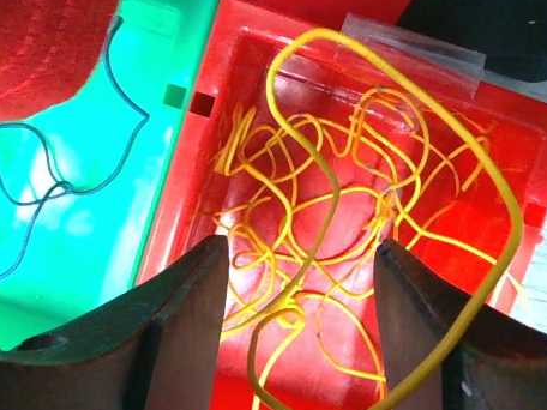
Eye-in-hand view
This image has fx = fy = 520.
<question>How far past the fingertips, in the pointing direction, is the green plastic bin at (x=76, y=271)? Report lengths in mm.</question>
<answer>44 mm forward.</answer>
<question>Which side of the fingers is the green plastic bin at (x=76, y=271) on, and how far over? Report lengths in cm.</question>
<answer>About 10.6 cm to the left.</answer>
